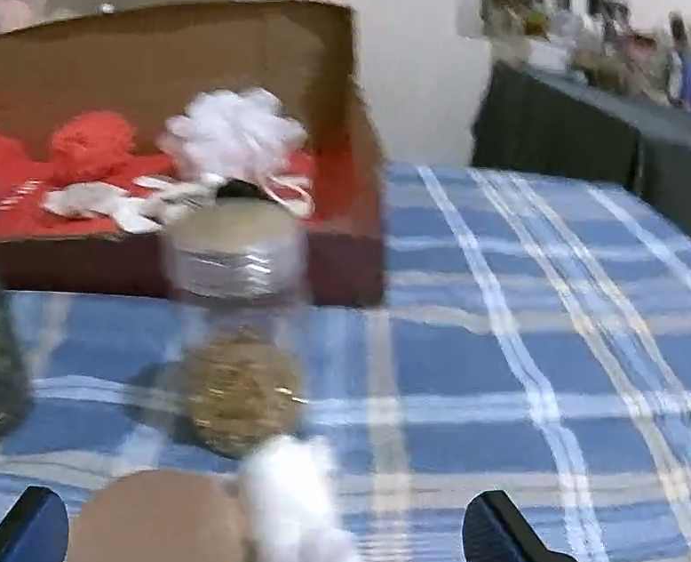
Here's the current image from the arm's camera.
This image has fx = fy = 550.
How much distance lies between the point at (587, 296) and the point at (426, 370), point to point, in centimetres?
13.1cm
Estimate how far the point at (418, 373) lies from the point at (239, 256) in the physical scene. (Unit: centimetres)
10.8cm
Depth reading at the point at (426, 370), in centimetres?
22.7cm
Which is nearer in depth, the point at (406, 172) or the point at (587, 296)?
The point at (587, 296)
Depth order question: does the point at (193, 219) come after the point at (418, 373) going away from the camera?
No
